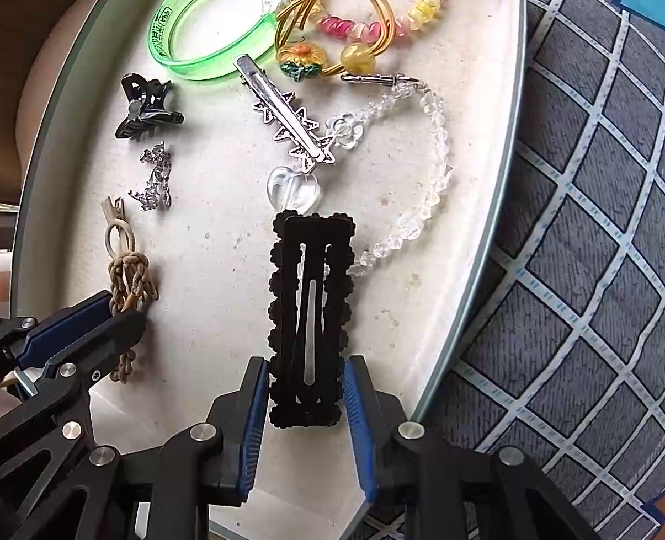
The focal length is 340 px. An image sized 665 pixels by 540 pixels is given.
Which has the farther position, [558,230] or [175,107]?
[175,107]

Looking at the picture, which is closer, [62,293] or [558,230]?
[558,230]

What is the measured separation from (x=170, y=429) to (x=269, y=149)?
5.70 inches

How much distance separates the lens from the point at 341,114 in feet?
0.40

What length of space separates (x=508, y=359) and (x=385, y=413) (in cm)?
6.2

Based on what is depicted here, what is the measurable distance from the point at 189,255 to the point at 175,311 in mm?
27

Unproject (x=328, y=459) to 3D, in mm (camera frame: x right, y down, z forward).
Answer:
(-1, 83, 132)

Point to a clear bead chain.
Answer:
(411, 225)

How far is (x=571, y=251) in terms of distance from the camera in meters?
0.11

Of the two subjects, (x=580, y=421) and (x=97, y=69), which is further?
(x=97, y=69)

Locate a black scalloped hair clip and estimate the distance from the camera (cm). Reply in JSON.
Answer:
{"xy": [311, 304], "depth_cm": 12.3}

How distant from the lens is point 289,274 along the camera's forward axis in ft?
0.39

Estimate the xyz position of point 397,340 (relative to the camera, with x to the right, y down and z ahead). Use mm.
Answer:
(25, 26, 124)

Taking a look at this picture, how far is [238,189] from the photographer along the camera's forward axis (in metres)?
0.13

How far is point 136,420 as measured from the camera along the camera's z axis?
15.2cm

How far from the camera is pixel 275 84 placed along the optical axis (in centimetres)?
12.6

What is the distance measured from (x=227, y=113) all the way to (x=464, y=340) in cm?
13.5

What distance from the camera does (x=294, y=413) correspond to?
12.2 centimetres

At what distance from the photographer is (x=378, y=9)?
0.11 meters

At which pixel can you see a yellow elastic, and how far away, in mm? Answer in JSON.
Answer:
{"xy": [334, 23], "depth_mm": 115}
